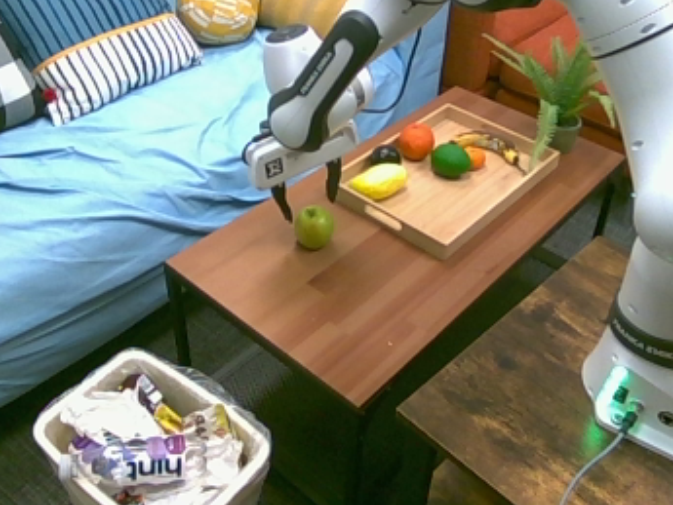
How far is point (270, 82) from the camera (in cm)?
119.5
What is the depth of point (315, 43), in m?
1.162
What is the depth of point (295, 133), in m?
1.091
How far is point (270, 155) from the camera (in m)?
1.252
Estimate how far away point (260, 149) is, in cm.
125.1
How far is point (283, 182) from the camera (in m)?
1.303
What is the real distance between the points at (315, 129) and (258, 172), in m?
0.208
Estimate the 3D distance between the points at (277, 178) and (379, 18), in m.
0.399
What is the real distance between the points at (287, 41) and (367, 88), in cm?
13.7
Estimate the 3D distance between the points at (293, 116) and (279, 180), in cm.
22.8
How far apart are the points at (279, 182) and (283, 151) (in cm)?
5.8
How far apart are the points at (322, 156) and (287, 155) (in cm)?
6.9
